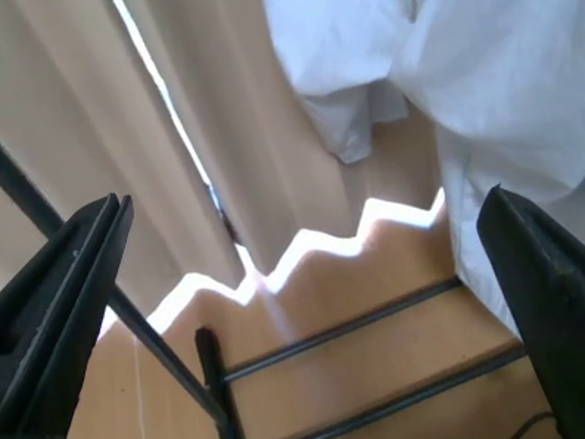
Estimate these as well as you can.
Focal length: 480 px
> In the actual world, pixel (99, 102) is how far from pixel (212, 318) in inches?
19.0 in.
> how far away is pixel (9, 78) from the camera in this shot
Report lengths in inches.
20.5 in.
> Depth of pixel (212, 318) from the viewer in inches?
35.4 in.
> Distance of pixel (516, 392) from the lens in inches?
29.3 in.
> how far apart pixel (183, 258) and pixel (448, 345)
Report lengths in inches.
18.1 in.
